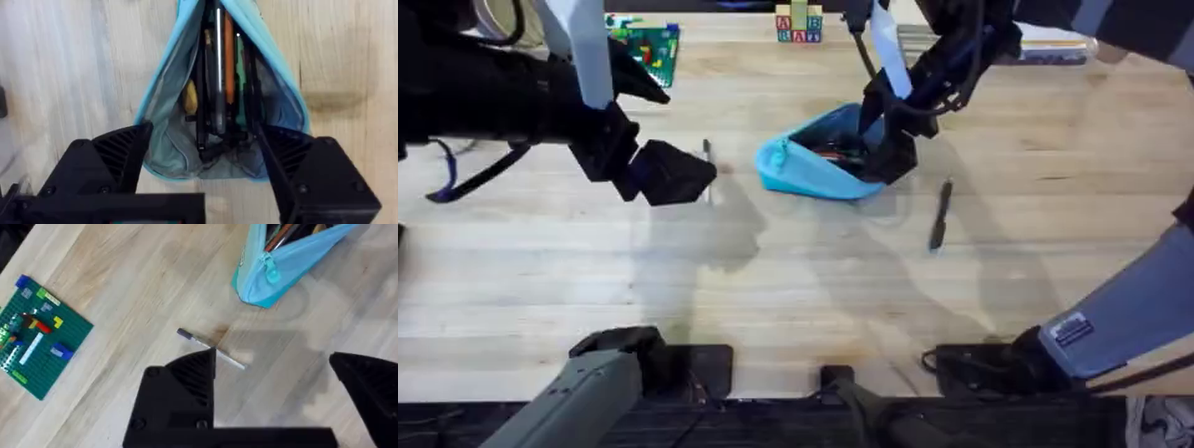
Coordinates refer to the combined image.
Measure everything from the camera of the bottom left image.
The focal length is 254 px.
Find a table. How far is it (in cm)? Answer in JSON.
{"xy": [134, 281], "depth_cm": 44.1}
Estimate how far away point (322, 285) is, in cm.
40.7
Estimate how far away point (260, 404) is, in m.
0.402
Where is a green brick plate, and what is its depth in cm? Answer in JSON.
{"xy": [33, 337], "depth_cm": 44.6}
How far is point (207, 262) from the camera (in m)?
0.429
